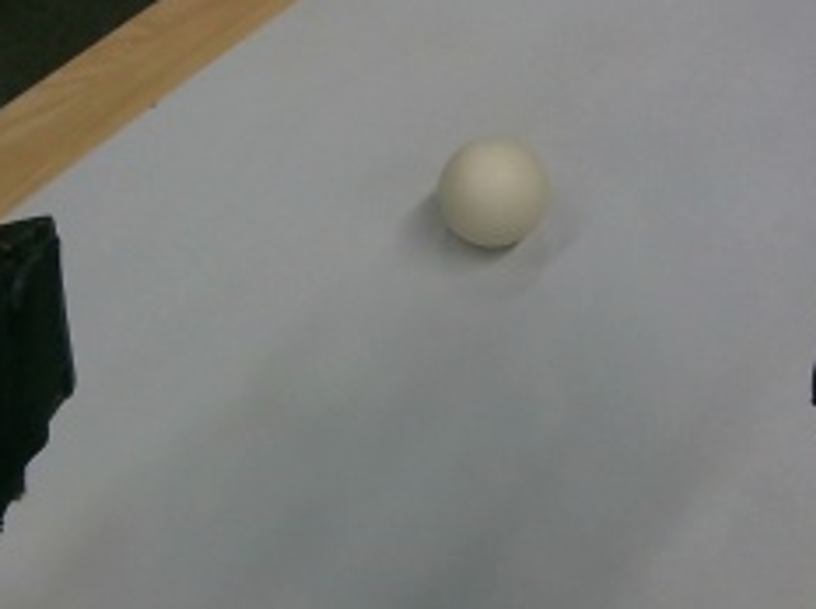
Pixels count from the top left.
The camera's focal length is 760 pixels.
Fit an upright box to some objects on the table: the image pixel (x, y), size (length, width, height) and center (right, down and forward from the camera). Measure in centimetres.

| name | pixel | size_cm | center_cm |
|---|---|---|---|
| white ball | [492, 194] | [4.0, 2.7, 3.7] | [3.2, -3.6, 27.9] |

